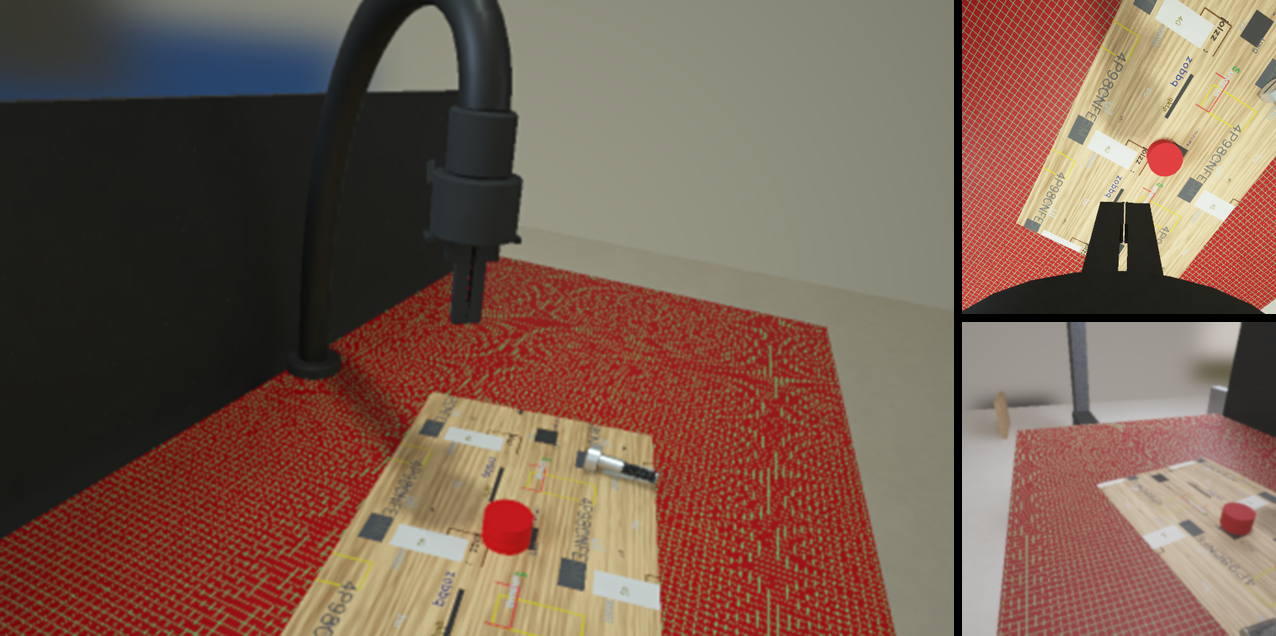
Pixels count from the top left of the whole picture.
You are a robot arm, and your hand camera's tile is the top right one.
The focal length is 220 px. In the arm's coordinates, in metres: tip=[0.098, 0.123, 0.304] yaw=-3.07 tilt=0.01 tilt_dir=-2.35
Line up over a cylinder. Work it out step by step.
Cylinder: pixel (1164, 157)
Going straight down, the gripper lands at: (1126, 137)
Offset right in the image: about 0.063 m
Offset up in the image: about -0.026 m
Image right, in the arm's axes = (cos(yaw), sin(yaw)) = (cos(-3.07), sin(-3.07)) = (-0.997, -0.072)
Image up, in the arm's axes = (-sin(yaw), cos(yaw)) = (0.072, -0.997)
Move = offset right * image right + offset up * image up = 0.063 * (-0.997, -0.072) + (-0.026) * (0.072, -0.997) = (-0.065, 0.021) m
New position = tip + move = (0.098, 0.123) + (-0.065, 0.021) = (0.033, 0.144) m
Length of the move = sqrt((-0.065)^2 + 0.021^2) = 0.068 m
Already lined up (within 0.02 m)? 0.068 >= 0.02, so no
